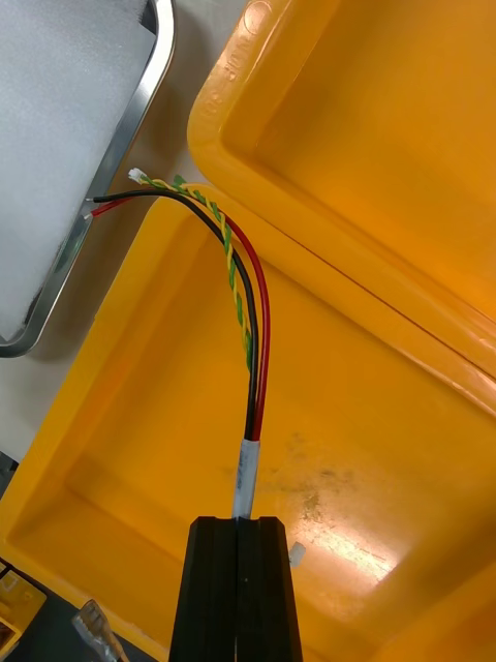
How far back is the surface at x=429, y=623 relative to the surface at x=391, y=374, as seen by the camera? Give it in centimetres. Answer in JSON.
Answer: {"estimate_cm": 5.0}
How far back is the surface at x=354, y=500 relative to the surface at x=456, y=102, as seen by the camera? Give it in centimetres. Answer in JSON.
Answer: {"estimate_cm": 8.6}
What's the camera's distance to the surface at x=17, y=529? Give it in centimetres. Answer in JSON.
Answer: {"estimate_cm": 29.1}
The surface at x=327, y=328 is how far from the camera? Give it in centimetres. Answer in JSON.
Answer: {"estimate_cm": 26.3}
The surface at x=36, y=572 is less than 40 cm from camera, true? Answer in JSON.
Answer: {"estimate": true}
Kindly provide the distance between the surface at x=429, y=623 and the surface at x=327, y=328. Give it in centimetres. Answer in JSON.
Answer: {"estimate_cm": 25.3}
